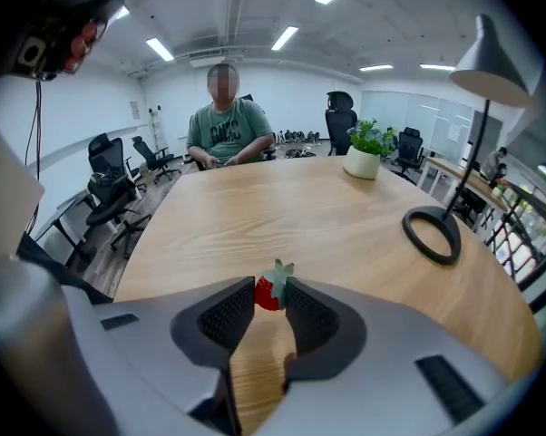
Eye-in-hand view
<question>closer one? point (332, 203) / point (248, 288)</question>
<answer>point (248, 288)</answer>
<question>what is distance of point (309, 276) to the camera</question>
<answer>approx. 162 mm</answer>
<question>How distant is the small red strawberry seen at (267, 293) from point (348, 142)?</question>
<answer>approx. 1348 mm</answer>
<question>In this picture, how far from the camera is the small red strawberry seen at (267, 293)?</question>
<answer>approx. 107 mm</answer>
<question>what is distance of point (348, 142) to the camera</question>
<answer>approx. 1019 mm</answer>
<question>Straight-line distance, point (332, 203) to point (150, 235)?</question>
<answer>approx. 390 mm</answer>
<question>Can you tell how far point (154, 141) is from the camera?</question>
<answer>approx. 2978 mm</answer>
